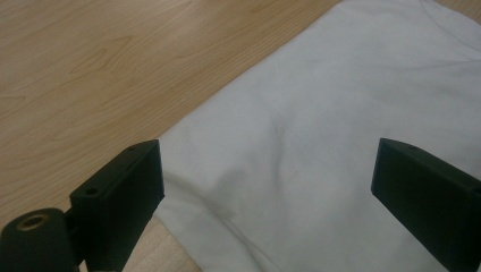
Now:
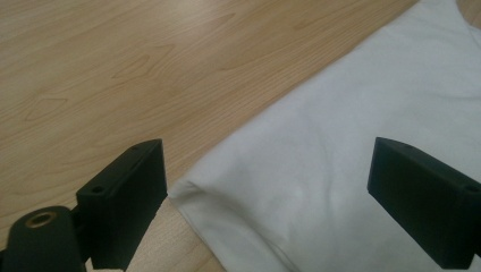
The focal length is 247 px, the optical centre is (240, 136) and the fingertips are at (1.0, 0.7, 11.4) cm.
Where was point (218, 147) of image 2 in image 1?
[169, 130]
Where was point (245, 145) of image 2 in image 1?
[196, 126]
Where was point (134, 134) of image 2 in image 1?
[93, 125]
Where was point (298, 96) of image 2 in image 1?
[250, 77]
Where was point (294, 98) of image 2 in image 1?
[245, 78]
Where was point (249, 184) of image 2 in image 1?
[201, 163]
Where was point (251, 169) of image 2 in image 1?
[200, 149]
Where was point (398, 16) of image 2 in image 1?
out of view
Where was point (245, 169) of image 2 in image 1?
[195, 149]
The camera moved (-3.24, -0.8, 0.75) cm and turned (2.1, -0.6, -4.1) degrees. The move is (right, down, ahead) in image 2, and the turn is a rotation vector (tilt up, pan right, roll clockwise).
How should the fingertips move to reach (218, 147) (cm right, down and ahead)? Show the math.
Same point in image 1: (169, 130)
Lens distortion: small
With the camera's turn undone = (169, 130) rotated by (-2.1, 0.6, 4.1) degrees = (172, 134)
Parallax in x = 172 - 218 = -46 px
Pixels from centre = 172 - 240 = -68 px
Depth = (focal length × move right - pixels from centre × move ahead) / parallax = (247 × (-3.24) - (-68) × 0.75) / (-46) = (-800.28 - (-51)) / (-46) = -749.28 / (-46) = 16.3 cm
Right of the camera = (x - centre x) × depth / focal length = (218 - 240) × 16.3 / 247 = -1.5 cm
Down from the camera = (y - centre y) × depth / focal length = (147 - 136) × 16.3 / 247 = 0.7 cm
Offset = (right, down, depth) - fingertips = (-1.5, 0.7, 16.3) - (1.0, 0.7, 11.4) = (-2.5, 0.0, 4.9) cm
Is that point where the fingertips would close? no
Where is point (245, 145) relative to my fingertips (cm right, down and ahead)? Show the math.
Same point in image 1: (196, 126)
Lens distortion: small
With the camera's turn undone = (196, 126) rotated by (-2.1, 0.6, 4.1) degrees = (199, 132)
Parallax in x = 199 - 245 = -46 px
Pixels from centre = 199 - 240 = -41 px
Depth = (focal length × move right - pixels from centre × move ahead) / parallax = (247 × (-3.24) - (-41) × 0.75) / (-46) = (-800.28 - (-30.75)) / (-46) = -769.53 / (-46) = 16.7 cm
Right of the camera = (x - centre x) × depth / focal length = (245 - 240) × 16.7 / 247 = 0.3 cm
Down from the camera = (y - centre y) × depth / focal length = (145 - 136) × 16.7 / 247 = 0.6 cm
Offset = (right, down, depth) - fingertips = (0.3, 0.6, 16.7) - (1.0, 0.7, 11.4) = (-0.7, -0.1, 5.3) cm
Is that point where the fingertips would close? no
